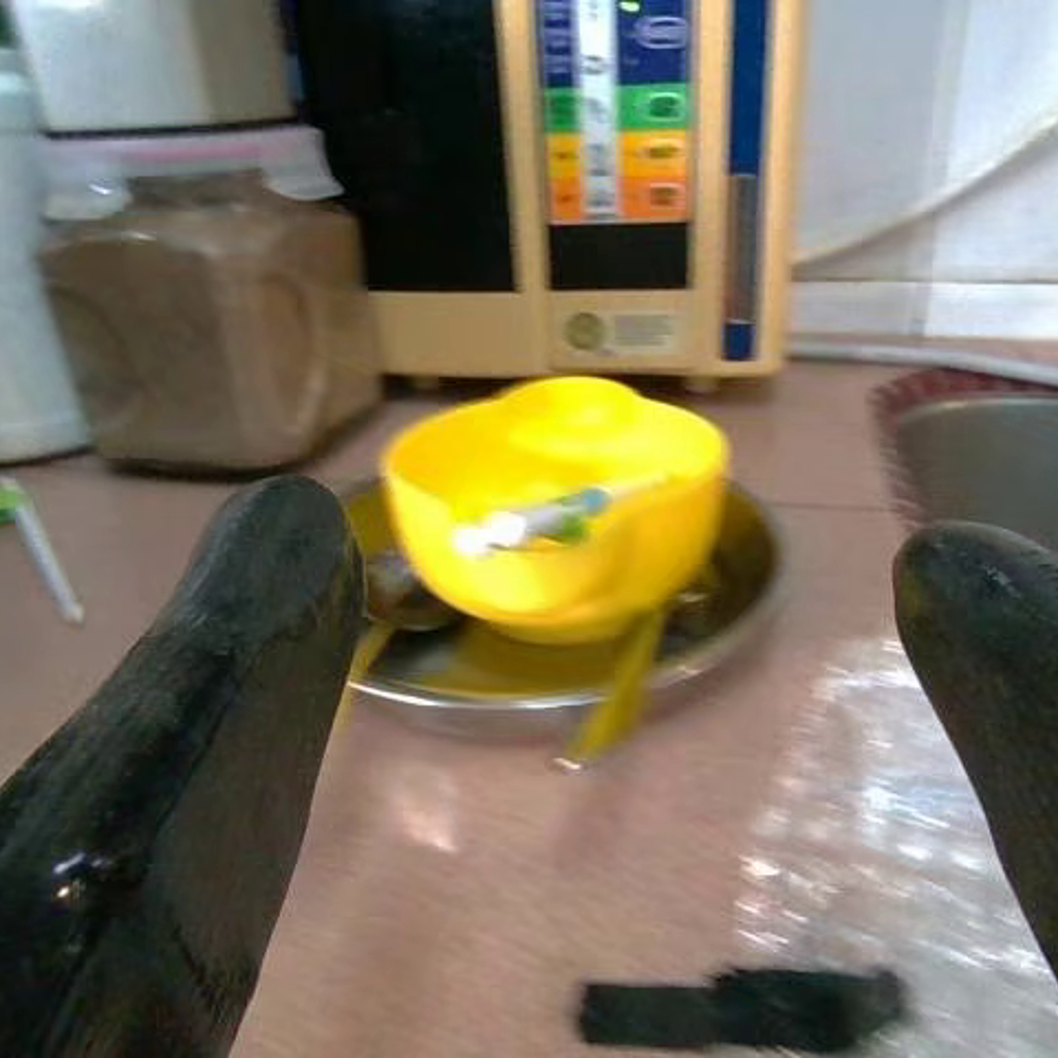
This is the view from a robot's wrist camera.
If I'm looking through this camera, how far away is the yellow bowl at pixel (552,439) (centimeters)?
Approximately 34.0 centimeters.
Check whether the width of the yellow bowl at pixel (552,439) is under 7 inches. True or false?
True.
